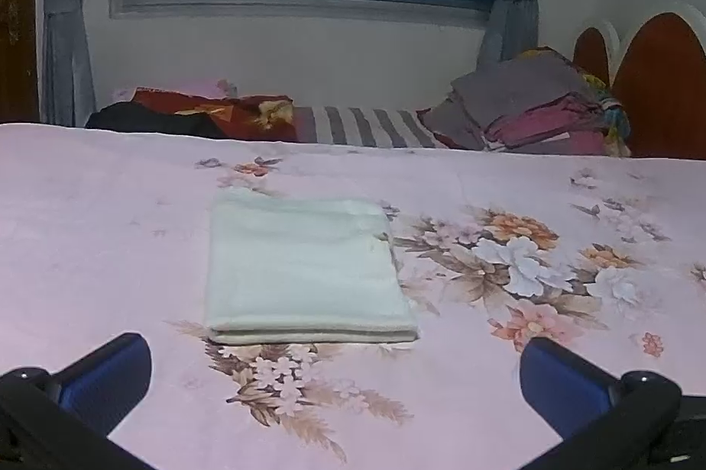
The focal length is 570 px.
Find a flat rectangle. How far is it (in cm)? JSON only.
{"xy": [306, 272], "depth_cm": 52.9}
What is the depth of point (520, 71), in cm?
201.1
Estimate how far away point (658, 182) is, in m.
0.93
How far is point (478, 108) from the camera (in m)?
1.97
